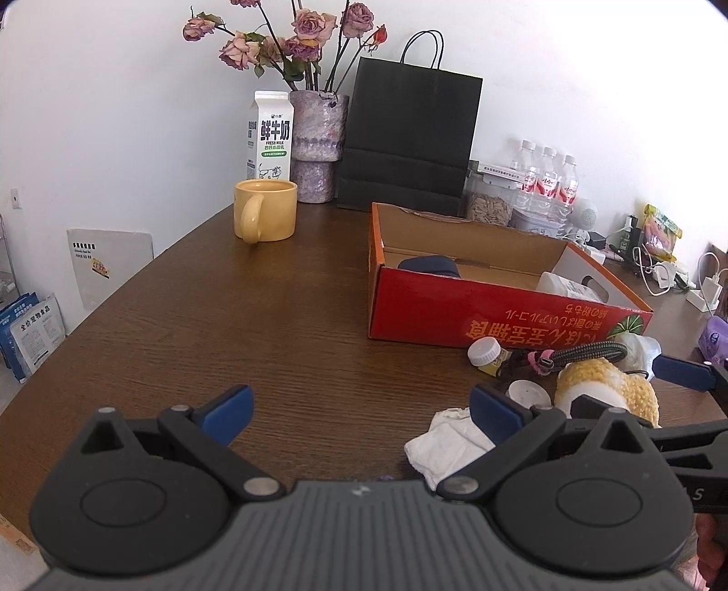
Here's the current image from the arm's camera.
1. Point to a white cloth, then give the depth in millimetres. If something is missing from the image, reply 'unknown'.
column 448, row 448, 189mm
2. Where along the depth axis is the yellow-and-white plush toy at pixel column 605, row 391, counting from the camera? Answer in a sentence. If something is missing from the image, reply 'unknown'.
It's roughly 180mm from the lens.
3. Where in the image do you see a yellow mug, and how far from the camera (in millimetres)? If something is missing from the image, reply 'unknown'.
column 264, row 216, 444mm
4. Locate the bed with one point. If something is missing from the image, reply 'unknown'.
unknown
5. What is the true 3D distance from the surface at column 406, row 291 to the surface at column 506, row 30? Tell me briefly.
Roughly 739mm.
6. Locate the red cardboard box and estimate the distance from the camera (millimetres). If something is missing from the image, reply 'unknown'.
column 501, row 314, 278mm
